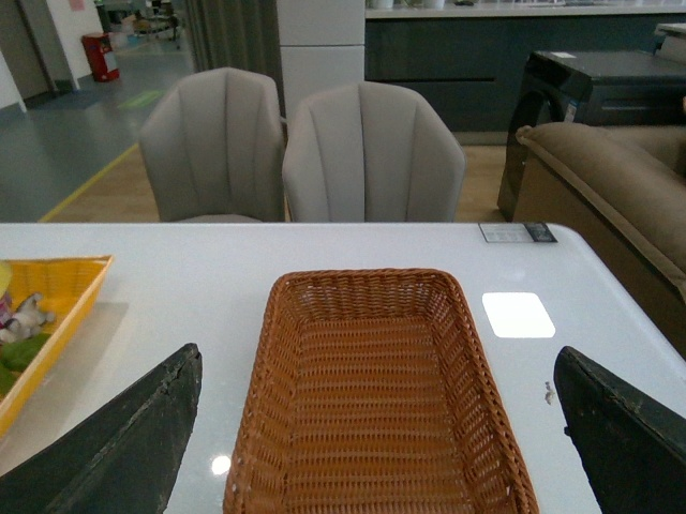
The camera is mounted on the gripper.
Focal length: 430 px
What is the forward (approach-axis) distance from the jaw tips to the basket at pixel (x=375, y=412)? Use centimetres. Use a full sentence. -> For the fingertips to be even with the basket at pixel (x=375, y=412), the arm must advance 24.4 cm.
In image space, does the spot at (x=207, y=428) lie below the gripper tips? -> Yes.
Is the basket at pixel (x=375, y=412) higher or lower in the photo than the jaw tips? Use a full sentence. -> The basket at pixel (x=375, y=412) is lower in the photo.
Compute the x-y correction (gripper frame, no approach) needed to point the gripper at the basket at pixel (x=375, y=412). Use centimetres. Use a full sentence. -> The alignment correction needed for the basket at pixel (x=375, y=412) in gripper coordinates is 2.7 cm to the right and 30.5 cm down.
